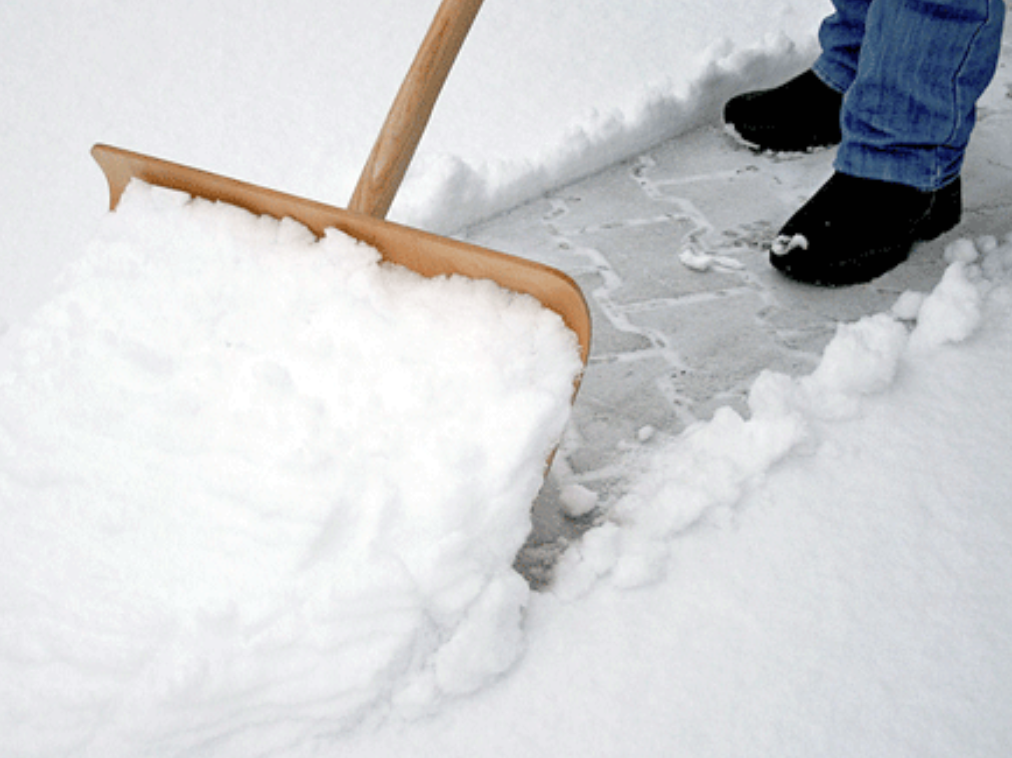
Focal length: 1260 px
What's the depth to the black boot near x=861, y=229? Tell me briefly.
1.59 meters or so.
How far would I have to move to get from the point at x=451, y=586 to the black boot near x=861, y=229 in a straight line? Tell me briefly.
Straight line: 0.76 meters.
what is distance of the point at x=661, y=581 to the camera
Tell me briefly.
About 1.21 meters.
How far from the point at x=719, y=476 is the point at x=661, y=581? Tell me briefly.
Looks like 0.14 meters.
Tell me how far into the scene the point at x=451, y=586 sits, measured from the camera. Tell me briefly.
Roughly 1.15 meters.
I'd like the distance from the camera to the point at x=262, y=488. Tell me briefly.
Depth: 1.17 meters.
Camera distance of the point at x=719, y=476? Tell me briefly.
The camera is 1.30 meters from the point at x=719, y=476.
